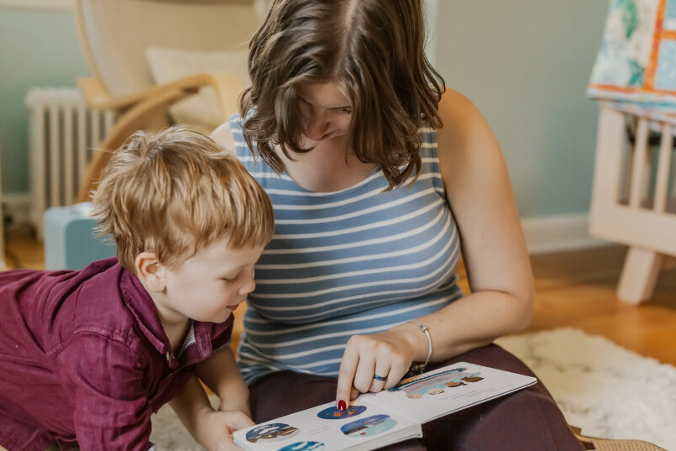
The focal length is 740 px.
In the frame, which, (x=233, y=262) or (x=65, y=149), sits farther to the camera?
(x=65, y=149)

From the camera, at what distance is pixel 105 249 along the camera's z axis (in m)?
1.41

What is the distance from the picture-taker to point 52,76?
8.60ft

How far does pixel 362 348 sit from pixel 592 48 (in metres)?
1.94

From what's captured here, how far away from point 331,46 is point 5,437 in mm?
634

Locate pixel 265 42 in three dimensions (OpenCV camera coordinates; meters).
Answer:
(-0.07, -0.18, 0.75)

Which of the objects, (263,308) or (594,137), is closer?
(263,308)

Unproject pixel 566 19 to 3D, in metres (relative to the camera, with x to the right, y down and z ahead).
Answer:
(0.71, -0.64, 2.36)

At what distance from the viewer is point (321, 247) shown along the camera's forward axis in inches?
35.7

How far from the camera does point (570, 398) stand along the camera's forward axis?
4.07 feet

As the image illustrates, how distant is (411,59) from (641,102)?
1.11 meters

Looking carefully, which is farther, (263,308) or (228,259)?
(263,308)

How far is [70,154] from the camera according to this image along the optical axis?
8.37 feet

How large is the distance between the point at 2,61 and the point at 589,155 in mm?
2017

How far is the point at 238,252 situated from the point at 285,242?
17cm

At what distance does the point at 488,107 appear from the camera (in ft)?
7.44

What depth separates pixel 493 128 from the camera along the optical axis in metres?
2.27

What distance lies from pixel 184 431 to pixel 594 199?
125cm

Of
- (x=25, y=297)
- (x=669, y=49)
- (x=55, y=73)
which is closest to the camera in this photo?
(x=25, y=297)

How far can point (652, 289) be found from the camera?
6.23 feet

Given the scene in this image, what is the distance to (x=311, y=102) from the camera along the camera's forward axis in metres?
0.74

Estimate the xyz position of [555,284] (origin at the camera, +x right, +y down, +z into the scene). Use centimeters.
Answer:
(58, 16, 202)

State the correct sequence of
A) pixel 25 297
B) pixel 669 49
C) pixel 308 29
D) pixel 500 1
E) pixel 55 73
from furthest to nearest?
pixel 55 73
pixel 500 1
pixel 669 49
pixel 25 297
pixel 308 29
